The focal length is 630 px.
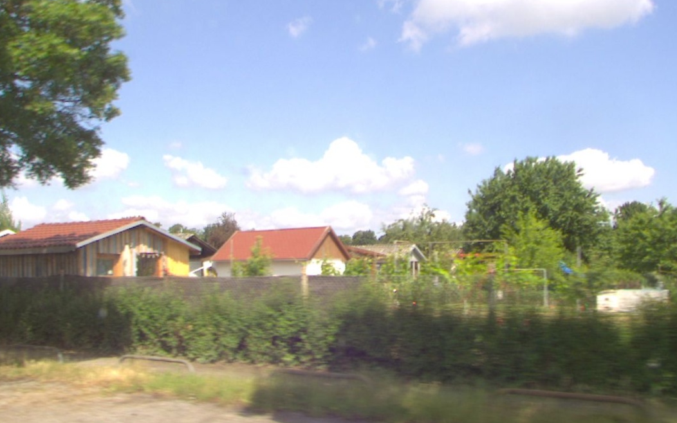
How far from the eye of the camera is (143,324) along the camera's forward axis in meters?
11.5

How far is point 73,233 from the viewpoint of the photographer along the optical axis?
1754 cm

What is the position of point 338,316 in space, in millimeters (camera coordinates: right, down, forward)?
(-11, 1549, 9555)

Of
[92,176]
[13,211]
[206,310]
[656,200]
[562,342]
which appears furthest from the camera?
[13,211]

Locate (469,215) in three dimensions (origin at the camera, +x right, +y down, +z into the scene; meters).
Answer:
(9.54, 0.32, 47.34)

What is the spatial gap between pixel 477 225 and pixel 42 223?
112 feet

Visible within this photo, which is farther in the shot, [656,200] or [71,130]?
[656,200]

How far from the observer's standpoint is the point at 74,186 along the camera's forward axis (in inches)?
467

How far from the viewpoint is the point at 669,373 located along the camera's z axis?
7.47 m

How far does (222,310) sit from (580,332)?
5.82 metres

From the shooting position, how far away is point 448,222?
1492 inches

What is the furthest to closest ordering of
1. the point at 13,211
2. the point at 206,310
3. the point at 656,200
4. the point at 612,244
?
the point at 13,211
the point at 612,244
the point at 656,200
the point at 206,310

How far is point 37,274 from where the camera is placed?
56.7 ft

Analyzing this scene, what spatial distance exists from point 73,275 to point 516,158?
3809cm

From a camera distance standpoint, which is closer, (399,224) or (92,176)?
(92,176)

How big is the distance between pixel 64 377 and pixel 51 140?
4.37m

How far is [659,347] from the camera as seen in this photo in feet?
25.1

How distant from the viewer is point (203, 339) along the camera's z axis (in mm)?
10808

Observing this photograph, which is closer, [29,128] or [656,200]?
[29,128]

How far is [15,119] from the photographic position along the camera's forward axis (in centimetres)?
1063

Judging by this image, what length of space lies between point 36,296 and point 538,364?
11.1m

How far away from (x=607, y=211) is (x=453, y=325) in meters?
42.2

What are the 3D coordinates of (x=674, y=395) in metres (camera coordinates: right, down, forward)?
(3.92, 2.09, 7.49)
